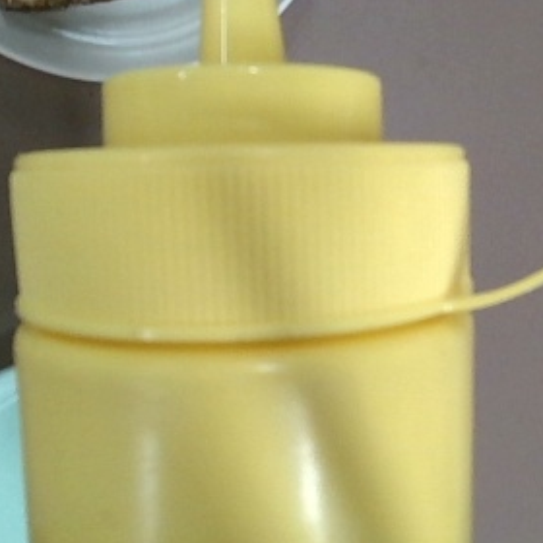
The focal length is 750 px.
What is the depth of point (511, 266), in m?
0.419
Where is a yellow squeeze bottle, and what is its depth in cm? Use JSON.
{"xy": [241, 359], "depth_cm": 7.7}
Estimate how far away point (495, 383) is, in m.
0.434
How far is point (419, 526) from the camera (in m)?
0.089
